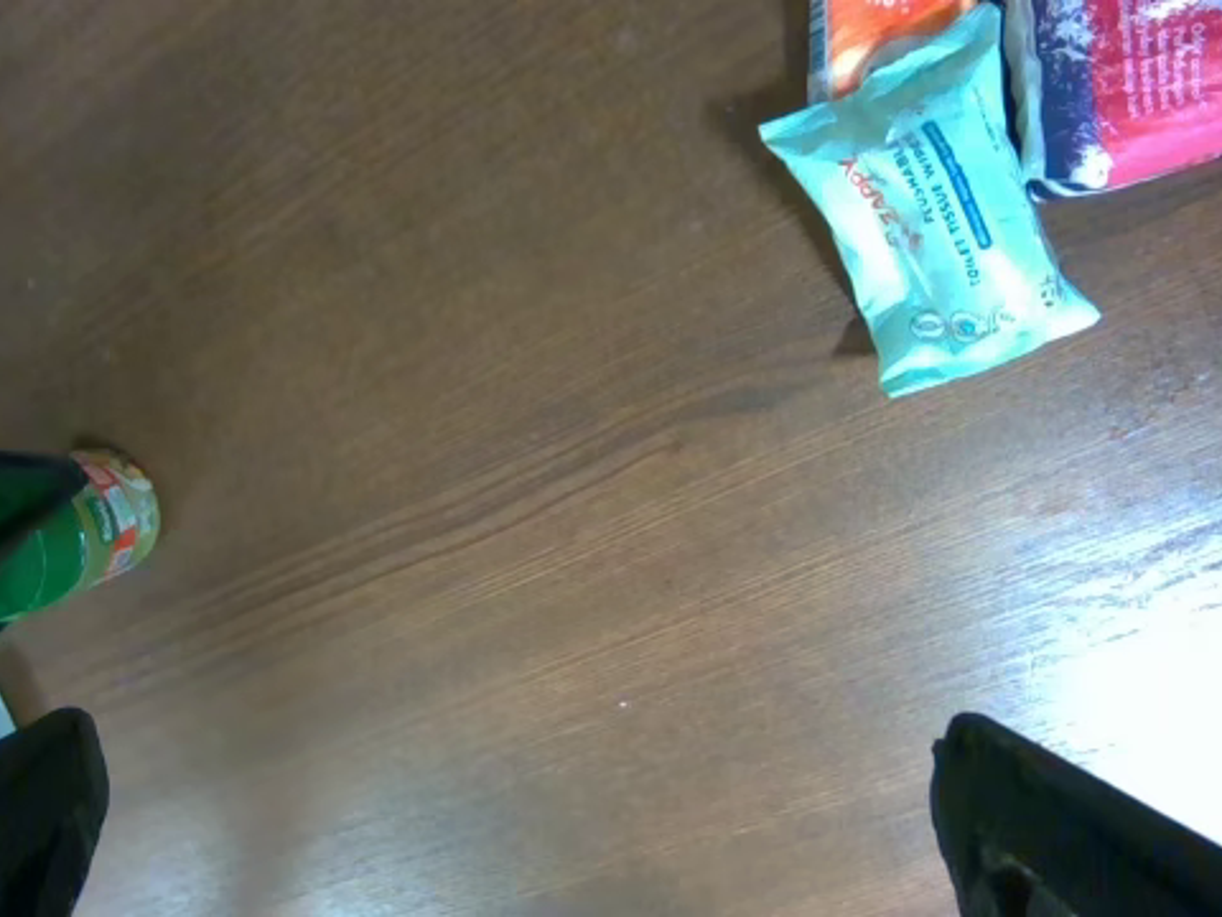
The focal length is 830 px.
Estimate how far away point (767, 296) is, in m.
0.348
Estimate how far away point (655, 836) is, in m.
0.399
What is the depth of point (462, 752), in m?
0.413
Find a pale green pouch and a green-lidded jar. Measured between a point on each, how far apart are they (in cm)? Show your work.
Pale green pouch: pixel (899, 154), depth ≈ 28.6 cm
Green-lidded jar: pixel (90, 543), depth ≈ 36.6 cm
Offset in the image plane ≈ 35.3 cm
Depth offset = 36.6 − 28.6 = 8.0 cm
Distance = √(offset in the image plane² + depth offset²) = √(35.3² + 8.0²) = 36.2 cm
